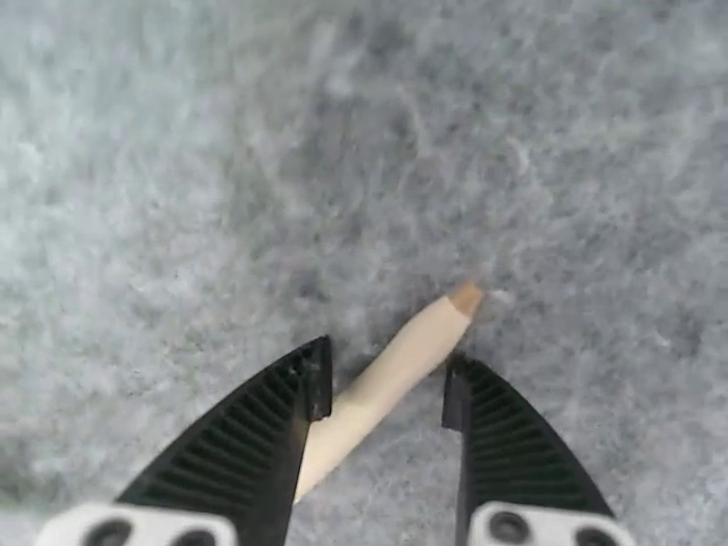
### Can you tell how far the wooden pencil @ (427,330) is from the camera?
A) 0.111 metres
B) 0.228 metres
A)

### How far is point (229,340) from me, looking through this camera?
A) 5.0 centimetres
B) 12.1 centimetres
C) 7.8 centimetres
B)

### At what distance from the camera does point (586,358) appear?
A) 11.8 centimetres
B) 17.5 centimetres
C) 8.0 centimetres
A)

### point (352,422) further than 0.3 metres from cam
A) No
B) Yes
A)

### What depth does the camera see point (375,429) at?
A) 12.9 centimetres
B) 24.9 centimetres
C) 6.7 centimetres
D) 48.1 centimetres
A)

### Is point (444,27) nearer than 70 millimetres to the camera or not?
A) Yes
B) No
B)

